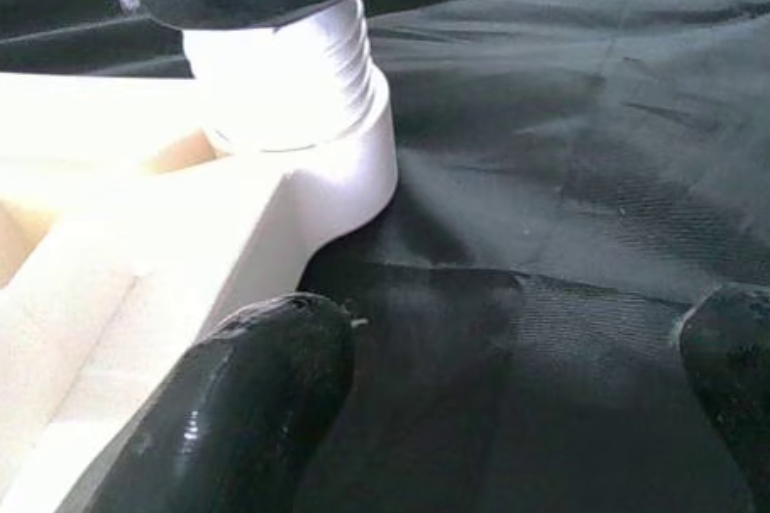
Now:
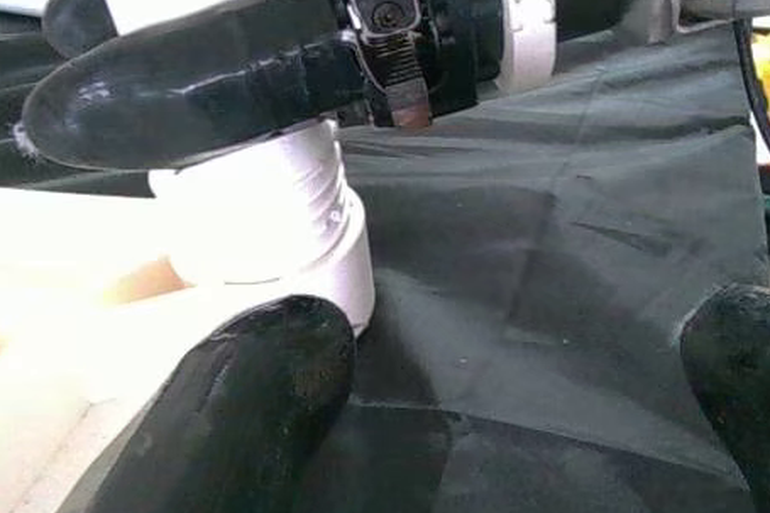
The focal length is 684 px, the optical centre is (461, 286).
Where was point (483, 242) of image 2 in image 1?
[533, 123]
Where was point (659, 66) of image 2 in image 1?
out of view
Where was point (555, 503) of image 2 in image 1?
[625, 352]
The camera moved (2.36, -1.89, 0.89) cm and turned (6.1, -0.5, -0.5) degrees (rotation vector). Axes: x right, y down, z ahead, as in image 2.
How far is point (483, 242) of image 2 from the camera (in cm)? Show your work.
Match in image 1: (533, 123)
Lens distortion: small
Corrected for the turn = (533, 123) rotated by (-6.1, 0.5, 0.5) degrees = (539, 199)
Parallax in x = 539 - 483 = 56 px
Pixels from centre = 539 - 461 = 78 px
Depth = (focal length · move right - pixels from centre · move ahead) / parallax = (684 · 2.36 - 78 · 0.89) / 56 = (1614.24 - 69.42) / 56 = 1544.82 / 56 = 27.6 cm
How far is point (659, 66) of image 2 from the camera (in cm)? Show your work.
Match in image 1: out of view, so can't triangulate
Estimated depth ≈ 35.9 cm
